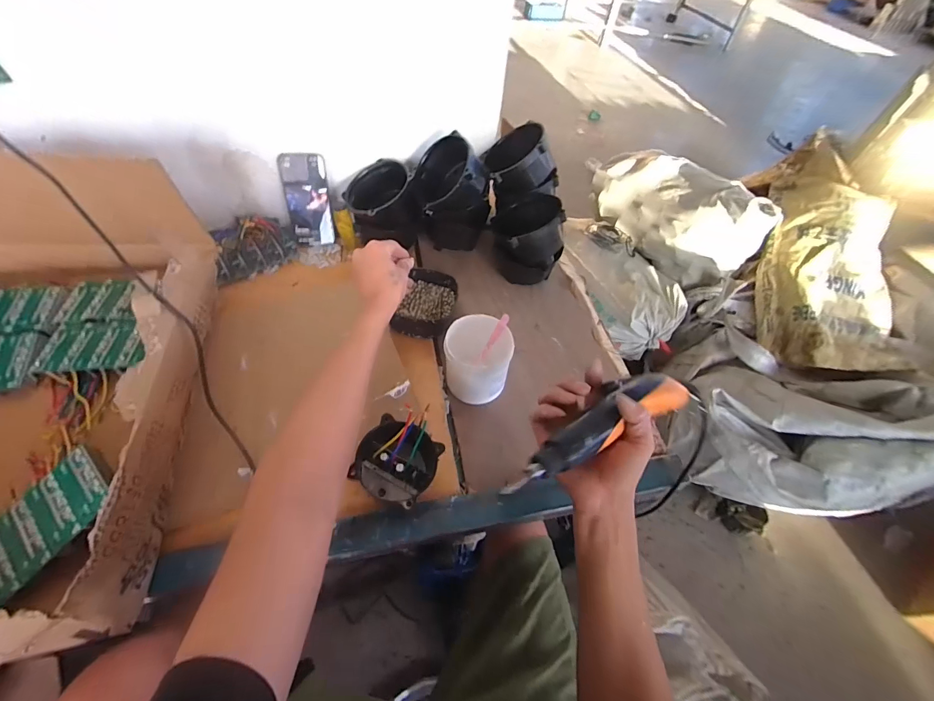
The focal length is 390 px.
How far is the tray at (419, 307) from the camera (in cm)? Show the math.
Edge pixels: (436, 270), (413, 337)
Physical span across the line of sight ≈ 12.1 cm
Apparent span = √((436 − 413)² + (337 − 270)²) = 71 px
Depth = focal length × physical span / apparent span = 390 × 12.1 / 71 = 66.5 cm
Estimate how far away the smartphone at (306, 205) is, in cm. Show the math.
Edge pixels: (299, 152), (313, 245)
Physical span across the line of sight ≈ 17.8 cm
Apparent span = √((313 − 299)² + (245 − 152)²) = 94 px
Depth = focal length × physical span / apparent span = 390 × 17.8 / 94 = 73.9 cm
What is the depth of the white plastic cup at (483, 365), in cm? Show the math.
Edge pixels: (478, 314), (478, 405)
Physical span across the line of sight ≈ 13.6 cm
Apparent span = 405 − 314 = 91 px
Depth = focal length × physical span / apparent span = 390 × 13.6 / 91 = 58.3 cm
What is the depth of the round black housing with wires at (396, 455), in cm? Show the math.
Edge pixels: (425, 419), (366, 491)
Physical span across the line of sight ≈ 11.7 cm
Apparent span = √((425 − 366)² + (491 − 419)²) = 93 px
Depth = focal length × physical span / apparent span = 390 × 11.7 / 93 = 49.1 cm
